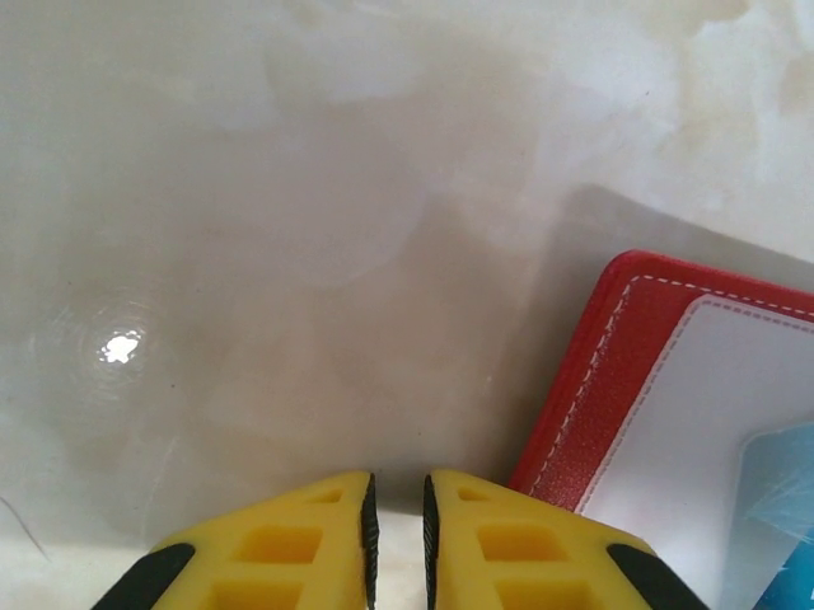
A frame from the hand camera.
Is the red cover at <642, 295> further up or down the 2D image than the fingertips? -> up
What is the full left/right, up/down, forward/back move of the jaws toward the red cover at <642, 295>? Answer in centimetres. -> 3.5cm to the right, 4.2cm up and 0.3cm back
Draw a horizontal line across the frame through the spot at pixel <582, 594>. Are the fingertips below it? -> no
